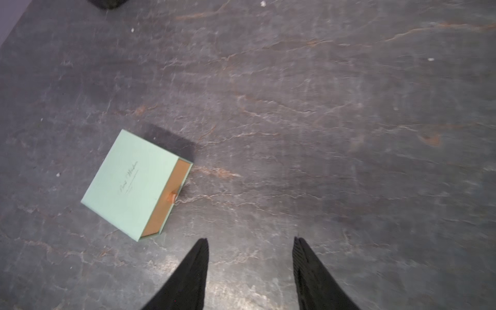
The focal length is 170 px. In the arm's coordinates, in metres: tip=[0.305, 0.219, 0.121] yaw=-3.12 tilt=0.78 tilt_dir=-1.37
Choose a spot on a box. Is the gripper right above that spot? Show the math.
Box: pixel (138, 181)
Going straight down, the gripper lands at: (266, 229)
Offset right in the image ≈ -0.138 m
Offset up in the image ≈ 0.046 m
Image right, in the arm's axes = (cos(yaw), sin(yaw)) = (cos(-3.12), sin(-3.12)) = (-1.000, -0.022)
Image up, in the arm's axes = (-sin(yaw), cos(yaw)) = (0.022, -1.000)
Move = offset right * image right + offset up * image up = -0.138 * (-1.000, -0.022) + 0.046 * (0.022, -1.000) = (0.139, -0.043) m
New position = tip + move = (0.305, 0.219) + (0.139, -0.043) = (0.444, 0.176) m
Distance to move = sqrt(0.139^2 + (-0.043)^2) = 0.145 m
Lined up (within 0.02 m)? 0.145 >= 0.02, so no
